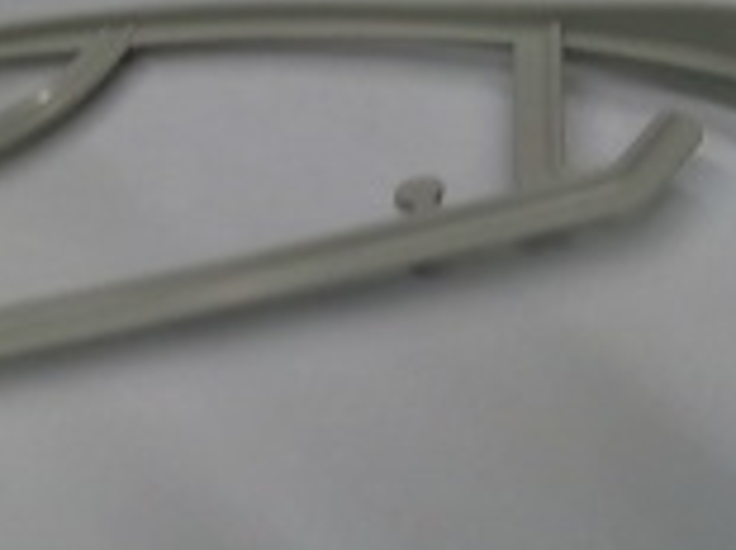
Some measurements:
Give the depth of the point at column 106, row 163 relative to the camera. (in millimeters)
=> 240 mm
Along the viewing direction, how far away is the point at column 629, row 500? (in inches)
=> 7.5 in
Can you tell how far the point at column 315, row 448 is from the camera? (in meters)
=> 0.196 m
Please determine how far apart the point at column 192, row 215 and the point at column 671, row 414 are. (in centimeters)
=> 10.8 cm
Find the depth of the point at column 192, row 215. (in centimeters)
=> 23.1 cm
